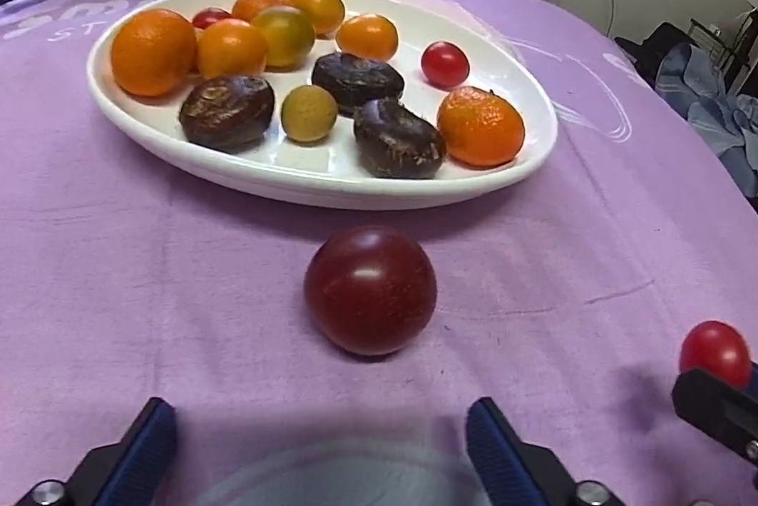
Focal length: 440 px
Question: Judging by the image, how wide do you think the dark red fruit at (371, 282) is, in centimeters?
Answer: 3.8 cm

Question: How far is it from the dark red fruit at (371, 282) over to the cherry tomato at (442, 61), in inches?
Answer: 7.4 in

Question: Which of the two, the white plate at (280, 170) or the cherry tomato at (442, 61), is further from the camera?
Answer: the cherry tomato

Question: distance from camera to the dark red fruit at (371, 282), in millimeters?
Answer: 119 mm

